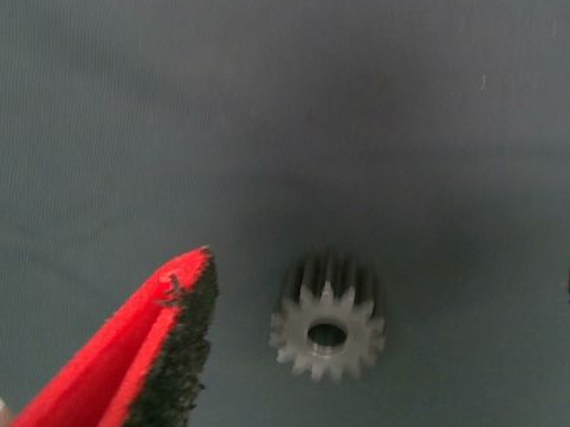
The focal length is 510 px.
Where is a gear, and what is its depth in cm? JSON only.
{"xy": [327, 324], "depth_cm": 18.6}
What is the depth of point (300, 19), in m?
0.16
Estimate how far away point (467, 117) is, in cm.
17.1
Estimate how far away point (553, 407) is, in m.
0.22
